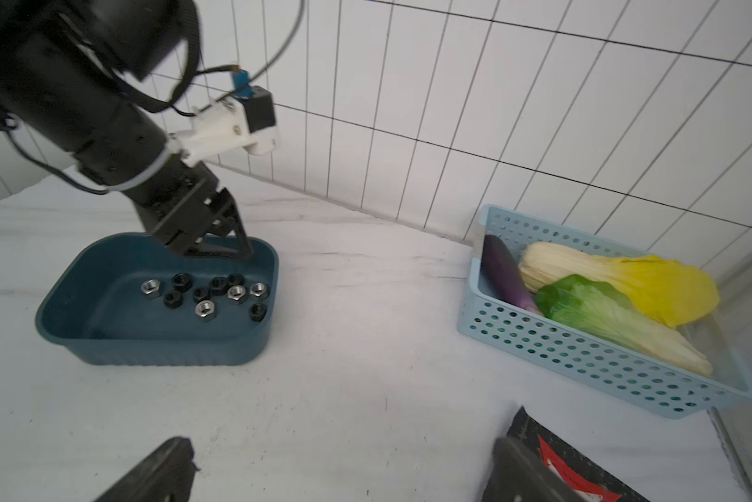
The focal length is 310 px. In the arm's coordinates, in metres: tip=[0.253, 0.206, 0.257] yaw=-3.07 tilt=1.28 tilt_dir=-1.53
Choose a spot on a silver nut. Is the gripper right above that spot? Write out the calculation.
Silver nut: pixel (236, 293)
Spot straight below the gripper: below the image
Gap right in the image ~ -0.137 m
Gap up in the image ~ 0.273 m
Image right, in the arm's axes = (cos(yaw), sin(yaw)) = (cos(-3.07), sin(-3.07)) = (-0.997, -0.072)
Image up, in the arm's axes = (-sin(yaw), cos(yaw)) = (0.072, -0.997)
Move = gap right * image right + gap up * image up = -0.137 * (-0.997, -0.072) + 0.273 * (0.072, -0.997) = (0.156, -0.262) m
New position = tip + move = (0.253, 0.206) + (0.156, -0.262) = (0.409, -0.056) m
Distance to move = sqrt(0.156**2 + (-0.262)**2) = 0.305 m
Lined up (within 0.02 m)? 0.305 >= 0.02, so no
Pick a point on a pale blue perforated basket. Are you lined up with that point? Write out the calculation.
Pale blue perforated basket: pixel (667, 389)
Spot straight below the gripper: below the image
Gap right in the image ~ 0.378 m
Gap up in the image ~ 0.138 m
Image right, in the arm's axes = (cos(yaw), sin(yaw)) = (cos(-3.07), sin(-3.07)) = (-0.997, -0.072)
Image up, in the arm's axes = (-sin(yaw), cos(yaw)) = (0.072, -0.997)
Move = gap right * image right + gap up * image up = 0.378 * (-0.997, -0.072) + 0.138 * (0.072, -0.997) = (-0.367, -0.165) m
New position = tip + move = (0.253, 0.206) + (-0.367, -0.165) = (-0.114, 0.041) m
Distance to move = sqrt((-0.367)**2 + (-0.165)**2) = 0.402 m
Lined up (within 0.02 m)? 0.402 >= 0.02, so no
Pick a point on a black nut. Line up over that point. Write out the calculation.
Black nut: pixel (181, 282)
Spot straight below the gripper: below the image
Gap right in the image ~ -0.220 m
Gap up in the image ~ 0.287 m
Image right, in the arm's axes = (cos(yaw), sin(yaw)) = (cos(-3.07), sin(-3.07)) = (-0.997, -0.072)
Image up, in the arm's axes = (-sin(yaw), cos(yaw)) = (0.072, -0.997)
Move = gap right * image right + gap up * image up = -0.220 * (-0.997, -0.072) + 0.287 * (0.072, -0.997) = (0.240, -0.270) m
New position = tip + move = (0.253, 0.206) + (0.240, -0.270) = (0.493, -0.064) m
Distance to move = sqrt(0.240**2 + (-0.270)**2) = 0.361 m
Lined up before moving (within 0.02 m)? 0.361 >= 0.02, so no
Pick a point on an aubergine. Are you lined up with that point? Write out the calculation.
Aubergine: pixel (501, 272)
Spot straight below the gripper: below the image
Gap right in the image ~ 0.246 m
Gap up in the image ~ 0.303 m
Image right, in the arm's axes = (cos(yaw), sin(yaw)) = (cos(-3.07), sin(-3.07)) = (-0.997, -0.072)
Image up, in the arm's axes = (-sin(yaw), cos(yaw)) = (0.072, -0.997)
Move = gap right * image right + gap up * image up = 0.246 * (-0.997, -0.072) + 0.303 * (0.072, -0.997) = (-0.223, -0.320) m
New position = tip + move = (0.253, 0.206) + (-0.223, -0.320) = (0.030, -0.114) m
Distance to move = sqrt((-0.223)**2 + (-0.320)**2) = 0.390 m
Lined up (within 0.02 m)? 0.390 >= 0.02, so no
